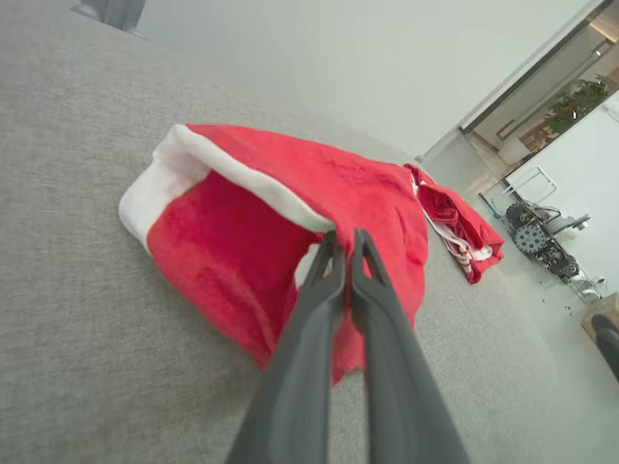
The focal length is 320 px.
Of the surface at x=232, y=176 and the surface at x=14, y=86, nearest the camera position is the surface at x=232, y=176.
The estimated distance from the surface at x=514, y=227 to the surface at x=577, y=138 is 150.3 centimetres.
The depth of the surface at x=182, y=167 is 15.7 centimetres.
